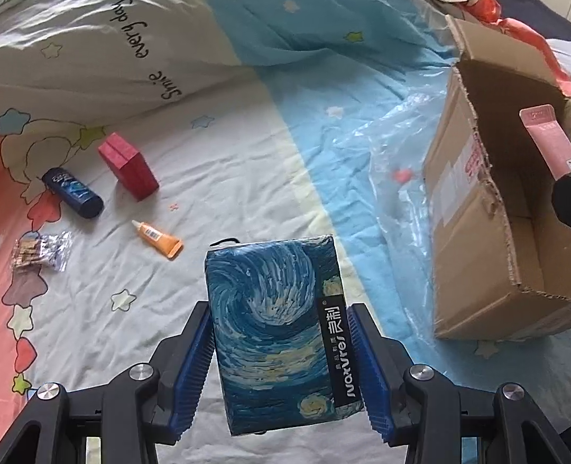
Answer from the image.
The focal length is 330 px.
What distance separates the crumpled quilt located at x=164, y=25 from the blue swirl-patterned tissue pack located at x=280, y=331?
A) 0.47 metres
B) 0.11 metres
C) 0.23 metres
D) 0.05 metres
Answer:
A)
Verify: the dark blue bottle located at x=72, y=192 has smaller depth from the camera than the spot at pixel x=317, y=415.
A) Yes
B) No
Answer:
B)
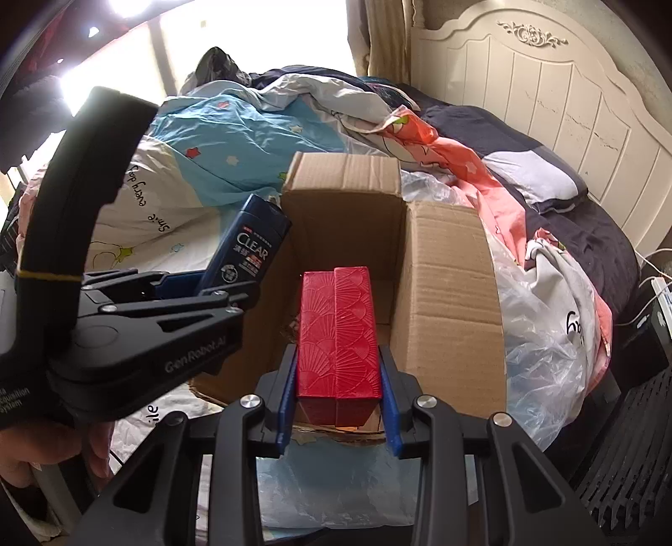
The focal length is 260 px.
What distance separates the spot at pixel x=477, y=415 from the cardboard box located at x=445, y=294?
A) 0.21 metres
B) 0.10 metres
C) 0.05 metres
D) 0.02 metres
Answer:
B)
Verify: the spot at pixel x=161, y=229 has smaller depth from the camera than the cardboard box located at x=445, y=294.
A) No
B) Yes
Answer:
A)
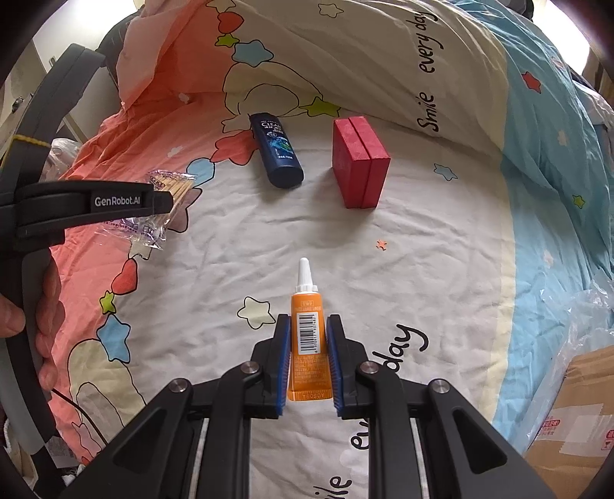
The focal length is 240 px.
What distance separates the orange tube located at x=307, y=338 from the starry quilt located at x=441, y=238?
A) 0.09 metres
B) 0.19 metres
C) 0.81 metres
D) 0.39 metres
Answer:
B)
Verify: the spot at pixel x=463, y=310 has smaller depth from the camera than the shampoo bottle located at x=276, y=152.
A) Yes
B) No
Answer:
A)
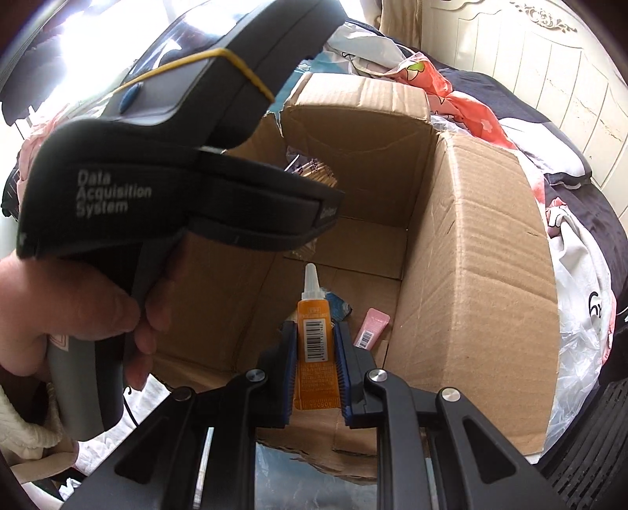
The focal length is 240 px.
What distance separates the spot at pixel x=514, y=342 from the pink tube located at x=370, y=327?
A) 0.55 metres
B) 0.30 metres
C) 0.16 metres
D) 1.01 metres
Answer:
C)
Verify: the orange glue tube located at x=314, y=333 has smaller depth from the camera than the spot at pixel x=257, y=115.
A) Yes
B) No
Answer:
B)
